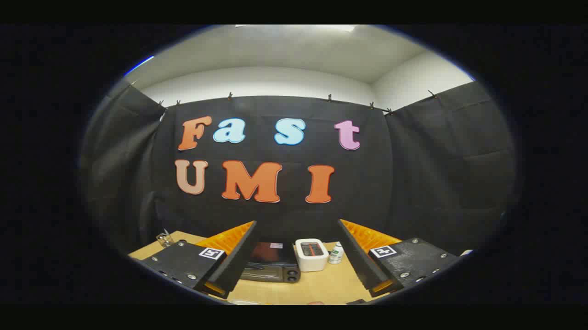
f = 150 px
the toaster oven at (272, 267) distance from viewpoint (mm)	442
depth excess of the spot at (248, 82) over the spot at (364, 141) (mm)	455
measured depth of the spot at (406, 161) (mm)	934
the spot at (199, 130) z distance from camera (mm)	924
measured depth of the spot at (267, 187) (mm)	916
